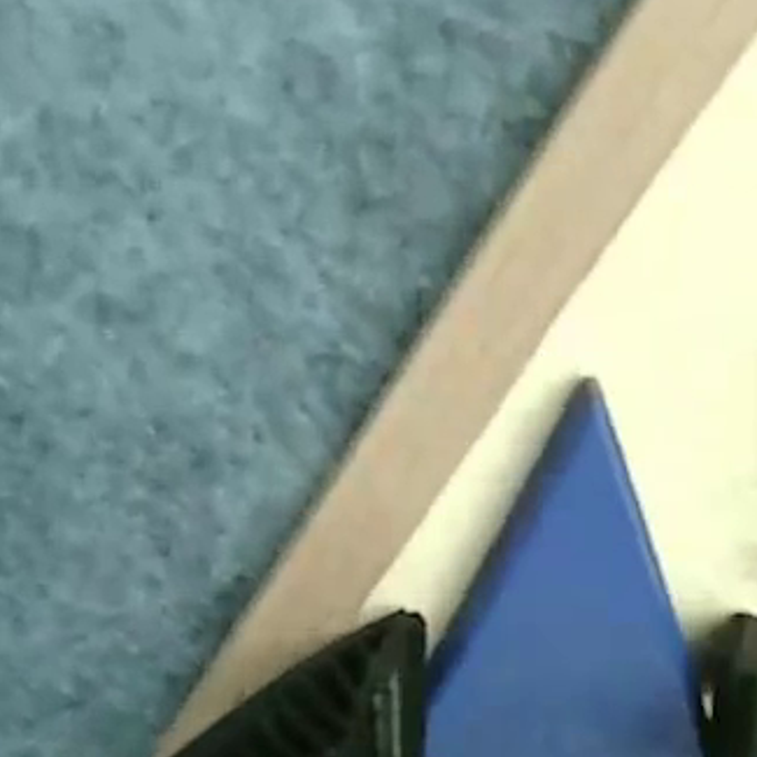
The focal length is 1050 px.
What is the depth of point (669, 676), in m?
0.115
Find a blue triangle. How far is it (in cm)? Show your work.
Position in the image: (564, 678)
Endpoints: (432, 699), (678, 628)
Size in pixels = √((678 − 432)² + (699 − 628)²) = 256 px
Actual size ≈ 2.8 cm
Distance = focal length × actual size / size in pixels = 1050 × 2.8 / 256 = 11.5 cm
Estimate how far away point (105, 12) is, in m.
0.096
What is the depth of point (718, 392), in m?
0.110
